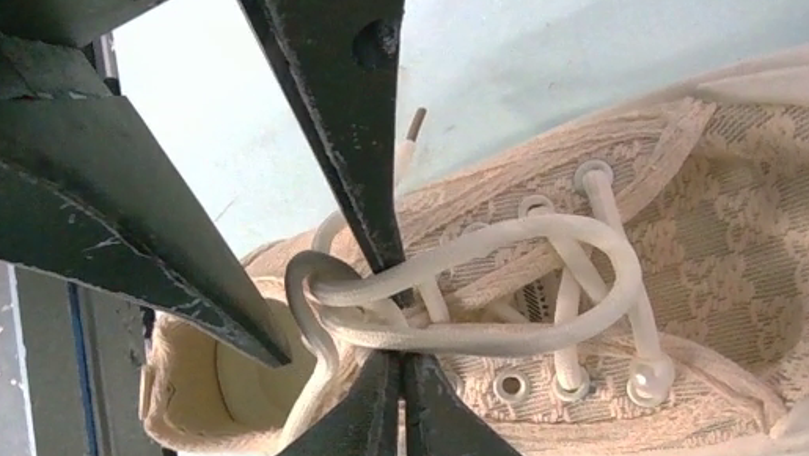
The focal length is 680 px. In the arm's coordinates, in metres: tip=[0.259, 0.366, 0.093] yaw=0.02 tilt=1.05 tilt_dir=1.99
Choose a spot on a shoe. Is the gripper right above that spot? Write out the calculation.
Shoe: at (806, 304)
Where the gripper would land: (555, 335)
Offset right in the image ≈ 0.074 m
Offset up in the image ≈ 0.011 m
Image right, in the arm's axes = (cos(yaw), sin(yaw)) = (cos(0.02), sin(0.02)) = (1.000, 0.020)
Image up, in the arm's axes = (-sin(yaw), cos(yaw)) = (-0.020, 1.000)
Move = offset right * image right + offset up * image up = 0.074 * (1.000, 0.020) + 0.011 * (-0.020, 1.000) = (0.074, 0.012) m
Target = tip + move = (0.259, 0.366) + (0.074, 0.012) = (0.333, 0.378) m
Distance to move = sqrt(0.074^2 + 0.012^2) = 0.075 m
Lined up (within 0.02 m)? 0.075 >= 0.02, so no
